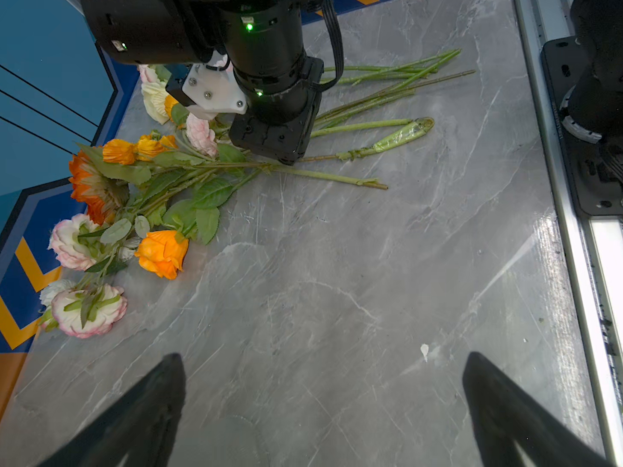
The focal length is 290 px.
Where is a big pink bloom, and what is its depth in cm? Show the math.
Location: (74, 257)
Opposite edges: (71, 268), (74, 215)
Apparent size = √((74 - 71)² + (268 - 215)²) = 53 px
True size ≈ 6.9 cm
Depth = focal length · true size / apparent size = 290 · 6.9 / 53 = 37.8 cm
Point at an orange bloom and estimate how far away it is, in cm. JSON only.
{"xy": [160, 252], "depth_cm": 37.3}
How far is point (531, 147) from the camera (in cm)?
30.2
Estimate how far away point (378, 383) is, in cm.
27.2
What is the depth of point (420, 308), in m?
0.282
